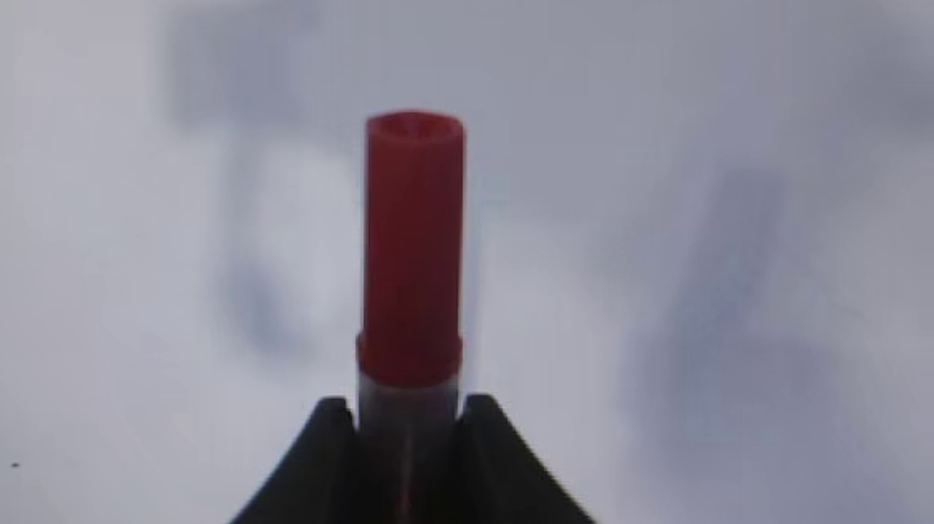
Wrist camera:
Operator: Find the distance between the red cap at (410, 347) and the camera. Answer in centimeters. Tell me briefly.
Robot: Looking through the camera, the red cap at (410, 347) is about 10.4 centimeters away.
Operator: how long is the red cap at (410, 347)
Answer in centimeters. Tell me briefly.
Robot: The physical length of the red cap at (410, 347) comes to roughly 3.6 centimeters.
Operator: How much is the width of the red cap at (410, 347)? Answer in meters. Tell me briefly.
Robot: The span of the red cap at (410, 347) from edge to edge is 0.012 meters.
